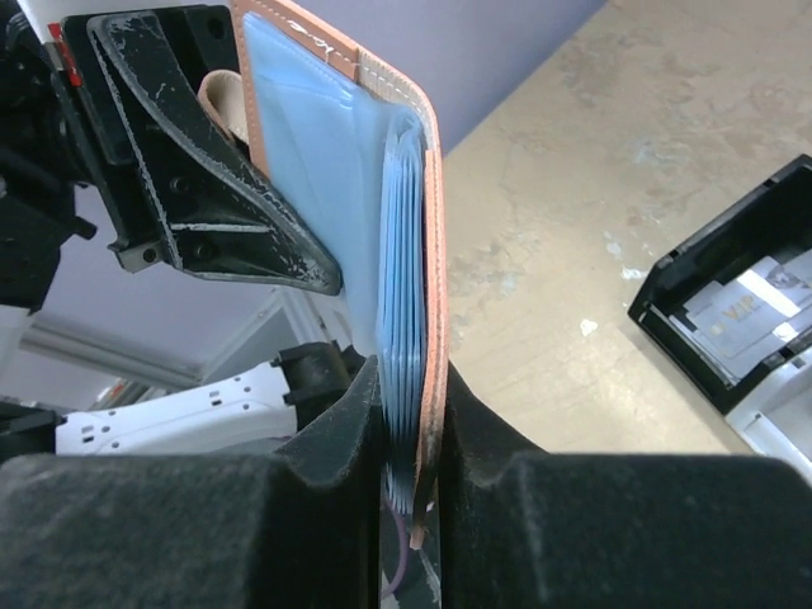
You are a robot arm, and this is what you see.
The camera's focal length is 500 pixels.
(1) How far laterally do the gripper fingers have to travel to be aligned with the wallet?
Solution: Left 18 millimetres.
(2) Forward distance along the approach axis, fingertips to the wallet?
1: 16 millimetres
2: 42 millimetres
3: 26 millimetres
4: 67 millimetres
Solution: 2: 42 millimetres
